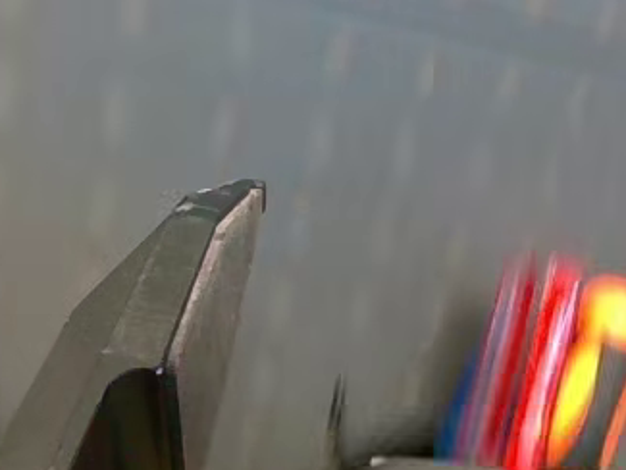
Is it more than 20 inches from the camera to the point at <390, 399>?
No.

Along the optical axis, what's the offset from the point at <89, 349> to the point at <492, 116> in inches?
5

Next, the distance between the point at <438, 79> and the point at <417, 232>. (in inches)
2

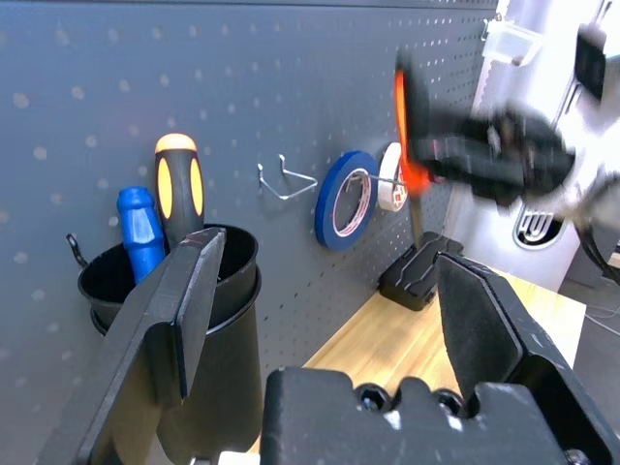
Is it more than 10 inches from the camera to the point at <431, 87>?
Yes.

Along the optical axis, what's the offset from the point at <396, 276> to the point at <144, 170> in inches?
-15

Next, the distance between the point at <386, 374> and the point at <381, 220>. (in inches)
8

